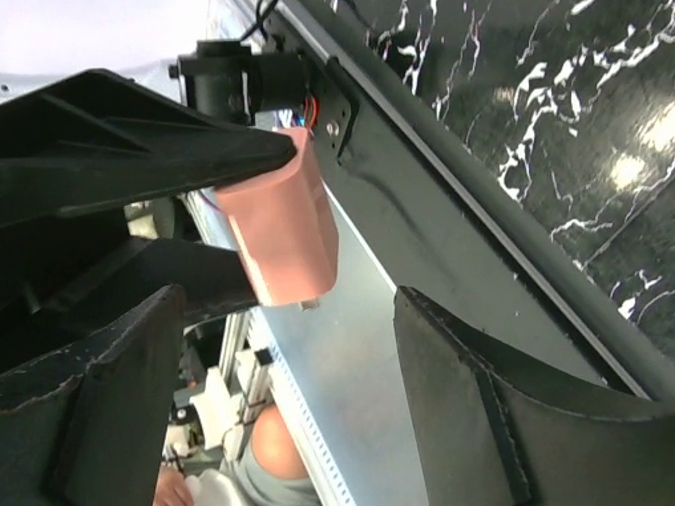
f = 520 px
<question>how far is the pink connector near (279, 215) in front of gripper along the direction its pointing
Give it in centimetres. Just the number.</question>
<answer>1.6</answer>
